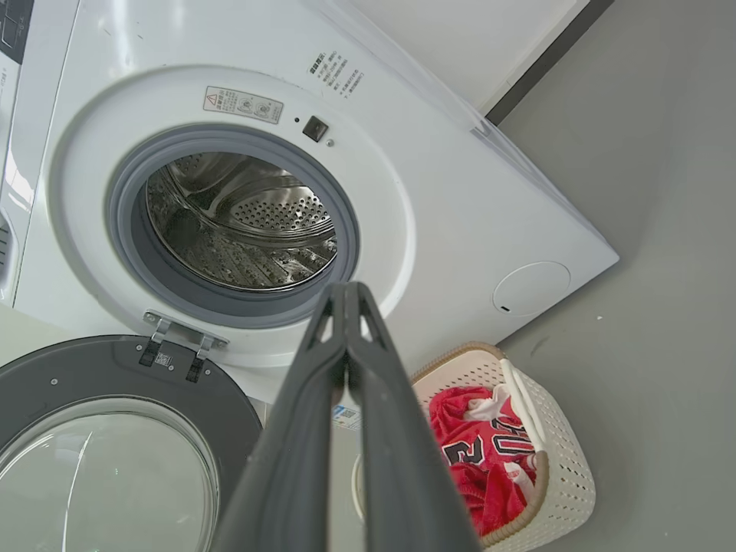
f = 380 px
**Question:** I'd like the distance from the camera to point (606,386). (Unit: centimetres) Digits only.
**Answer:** 53.1

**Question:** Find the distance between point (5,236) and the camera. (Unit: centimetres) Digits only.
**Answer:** 46.8

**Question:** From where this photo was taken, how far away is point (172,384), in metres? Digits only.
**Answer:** 0.565

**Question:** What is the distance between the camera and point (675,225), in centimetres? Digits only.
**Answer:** 55.0

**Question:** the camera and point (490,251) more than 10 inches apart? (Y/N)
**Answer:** Y.

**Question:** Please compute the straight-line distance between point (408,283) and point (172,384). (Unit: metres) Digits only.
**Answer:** 0.394

